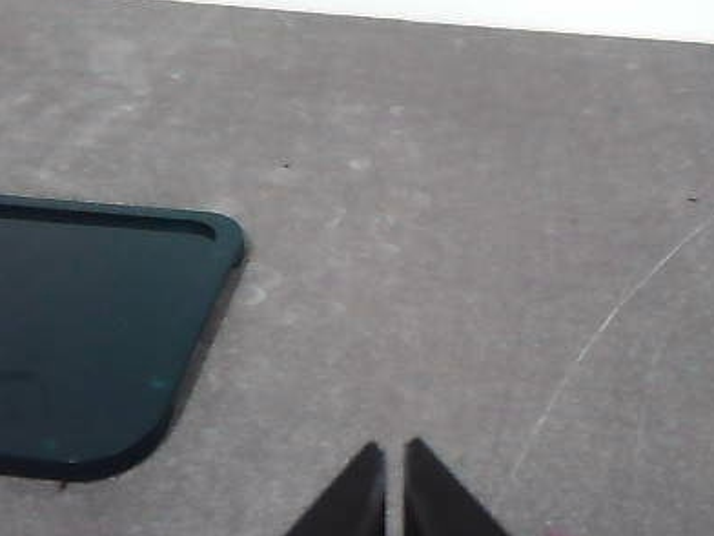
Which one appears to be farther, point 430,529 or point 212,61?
point 212,61

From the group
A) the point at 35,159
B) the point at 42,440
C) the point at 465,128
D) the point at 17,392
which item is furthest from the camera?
the point at 465,128

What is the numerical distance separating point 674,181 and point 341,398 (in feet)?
0.863

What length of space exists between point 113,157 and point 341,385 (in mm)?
222

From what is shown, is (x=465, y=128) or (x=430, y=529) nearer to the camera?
(x=430, y=529)

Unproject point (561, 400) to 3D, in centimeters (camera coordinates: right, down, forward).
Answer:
(7.7, 5.0, 30.5)

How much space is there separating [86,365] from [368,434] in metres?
0.108

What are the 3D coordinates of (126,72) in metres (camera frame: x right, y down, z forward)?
(-0.155, -0.132, 0.562)

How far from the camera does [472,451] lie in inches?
11.11

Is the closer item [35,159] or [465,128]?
[35,159]

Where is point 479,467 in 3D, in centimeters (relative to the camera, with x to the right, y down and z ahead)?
(4.2, 6.7, 27.6)

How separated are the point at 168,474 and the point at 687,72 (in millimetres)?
509

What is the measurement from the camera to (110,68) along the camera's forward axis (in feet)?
1.862

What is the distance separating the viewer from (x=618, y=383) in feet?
1.031

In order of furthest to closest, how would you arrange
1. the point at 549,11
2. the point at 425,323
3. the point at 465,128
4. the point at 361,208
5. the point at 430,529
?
the point at 549,11
the point at 465,128
the point at 361,208
the point at 425,323
the point at 430,529

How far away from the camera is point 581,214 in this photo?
424 mm

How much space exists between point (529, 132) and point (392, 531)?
1.052 feet

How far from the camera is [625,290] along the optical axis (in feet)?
1.203

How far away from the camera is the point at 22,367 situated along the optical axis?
0.306 metres

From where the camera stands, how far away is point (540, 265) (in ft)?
1.252

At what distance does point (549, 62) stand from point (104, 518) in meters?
0.481

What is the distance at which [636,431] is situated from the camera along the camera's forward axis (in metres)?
0.292

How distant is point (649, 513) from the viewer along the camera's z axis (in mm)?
262
